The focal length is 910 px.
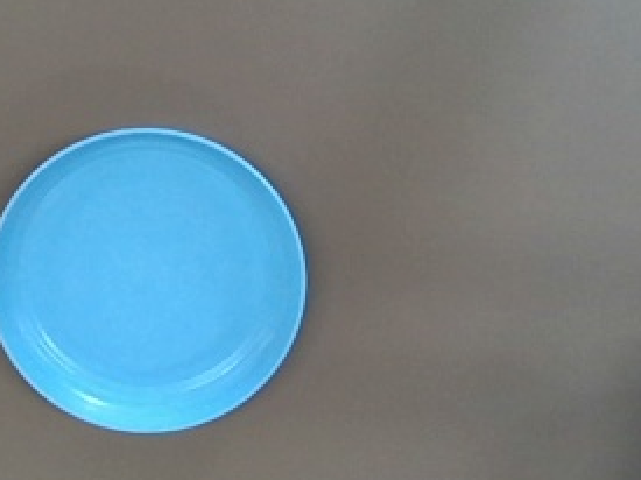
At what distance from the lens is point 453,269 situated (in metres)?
0.606

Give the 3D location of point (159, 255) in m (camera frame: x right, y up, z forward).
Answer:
(-0.103, -0.010, 0.569)

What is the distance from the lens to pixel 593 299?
626mm

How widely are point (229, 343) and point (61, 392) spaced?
11.4 centimetres

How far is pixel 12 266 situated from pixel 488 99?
316mm

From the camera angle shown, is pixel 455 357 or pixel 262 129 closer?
pixel 262 129

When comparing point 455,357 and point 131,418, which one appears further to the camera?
point 455,357

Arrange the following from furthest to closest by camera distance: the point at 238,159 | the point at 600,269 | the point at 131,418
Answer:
the point at 600,269 > the point at 131,418 > the point at 238,159

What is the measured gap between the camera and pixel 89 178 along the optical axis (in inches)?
21.60

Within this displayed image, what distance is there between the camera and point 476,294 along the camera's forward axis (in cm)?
61.2

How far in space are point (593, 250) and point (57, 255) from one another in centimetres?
34.4

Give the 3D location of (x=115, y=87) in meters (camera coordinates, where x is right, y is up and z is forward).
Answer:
(-0.126, 0.094, 0.542)

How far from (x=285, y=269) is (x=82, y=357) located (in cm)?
14.5

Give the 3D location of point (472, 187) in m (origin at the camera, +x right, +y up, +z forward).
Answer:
(0.093, 0.034, 0.594)

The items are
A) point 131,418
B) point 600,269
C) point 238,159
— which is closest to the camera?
point 238,159

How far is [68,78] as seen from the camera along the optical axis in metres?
0.536

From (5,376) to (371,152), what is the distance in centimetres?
28.0

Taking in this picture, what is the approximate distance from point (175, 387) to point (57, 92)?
0.678ft

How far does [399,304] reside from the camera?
0.606m

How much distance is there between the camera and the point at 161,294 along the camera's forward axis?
1.888 ft

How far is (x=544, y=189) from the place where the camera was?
1.973 feet

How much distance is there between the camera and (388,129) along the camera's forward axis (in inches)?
22.68

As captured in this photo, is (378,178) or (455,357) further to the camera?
(455,357)
